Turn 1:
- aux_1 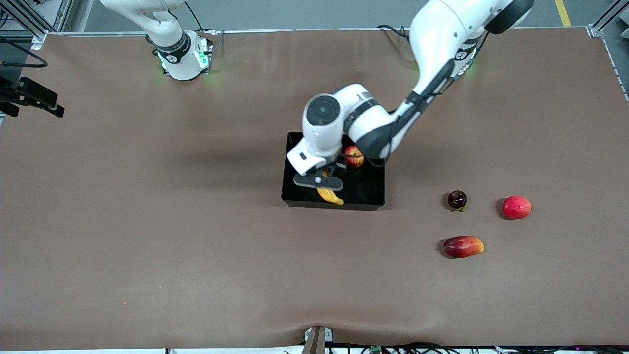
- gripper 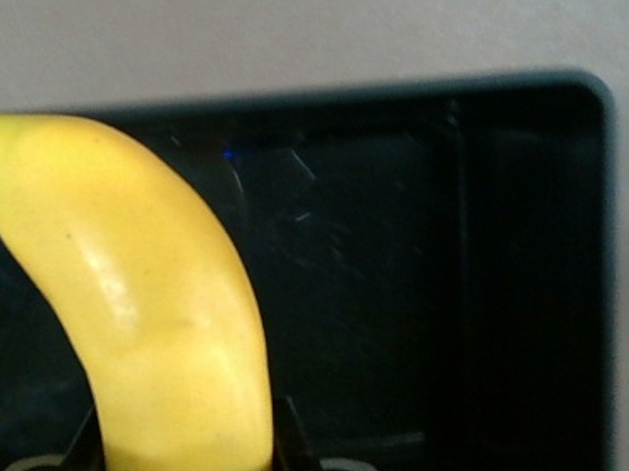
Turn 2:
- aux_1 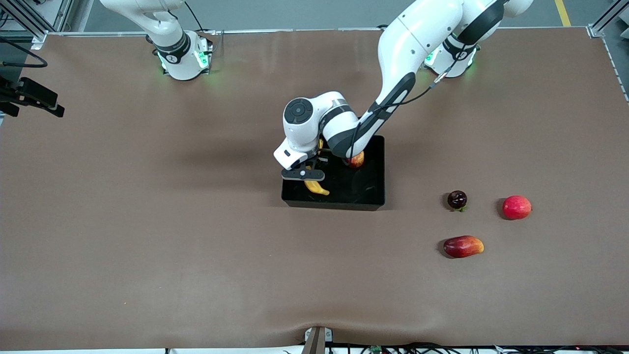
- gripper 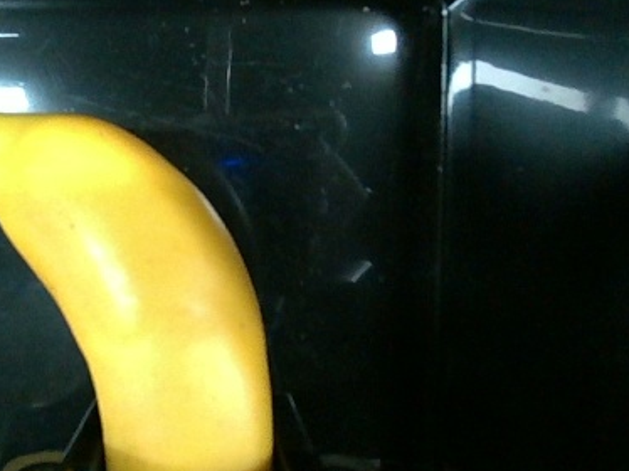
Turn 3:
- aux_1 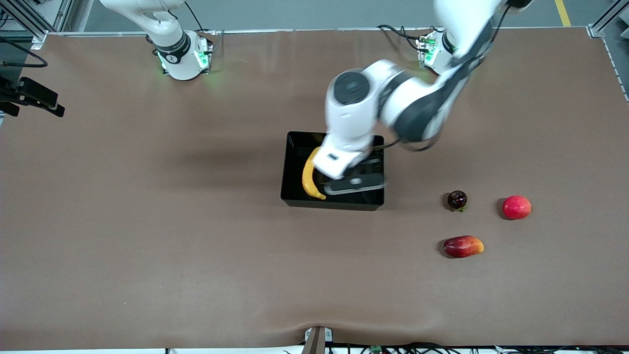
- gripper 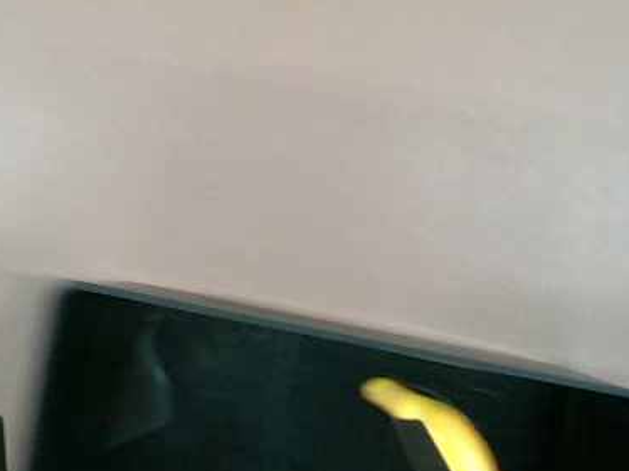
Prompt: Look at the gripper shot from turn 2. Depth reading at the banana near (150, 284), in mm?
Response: 119

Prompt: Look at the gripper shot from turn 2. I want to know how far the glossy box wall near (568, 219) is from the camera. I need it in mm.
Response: 127

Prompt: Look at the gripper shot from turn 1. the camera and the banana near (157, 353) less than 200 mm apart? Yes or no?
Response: yes

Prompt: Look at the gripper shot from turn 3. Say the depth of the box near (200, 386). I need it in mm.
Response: 416

